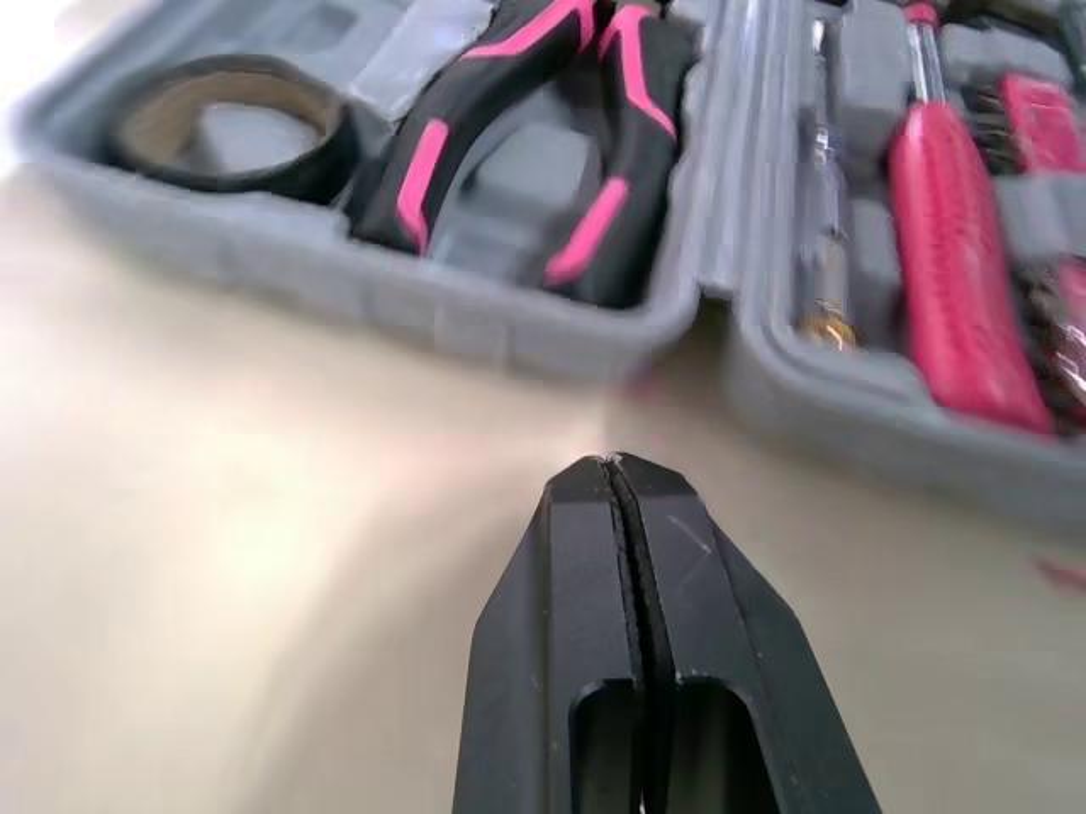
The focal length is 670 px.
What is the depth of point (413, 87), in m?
0.13
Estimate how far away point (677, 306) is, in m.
0.10
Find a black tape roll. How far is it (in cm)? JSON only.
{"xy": [153, 122], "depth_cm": 11.7}
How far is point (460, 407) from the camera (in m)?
0.11
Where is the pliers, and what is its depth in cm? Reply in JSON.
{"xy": [533, 38], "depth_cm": 13.8}
